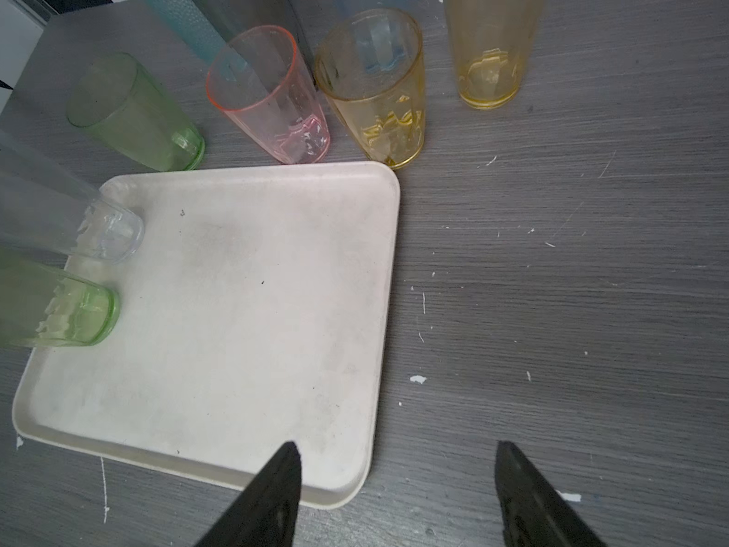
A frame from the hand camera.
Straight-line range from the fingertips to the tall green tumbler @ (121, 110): 37 centimeters.
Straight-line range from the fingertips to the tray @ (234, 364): 24 centimeters.
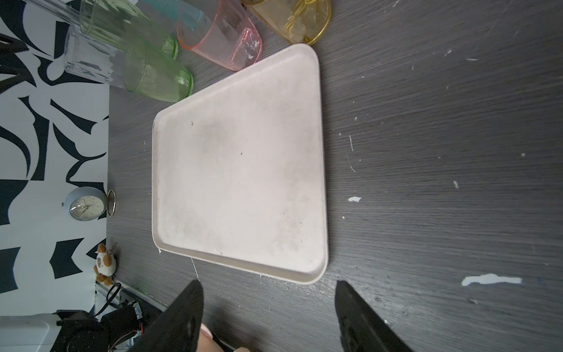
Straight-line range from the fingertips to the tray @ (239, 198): 21 centimeters.
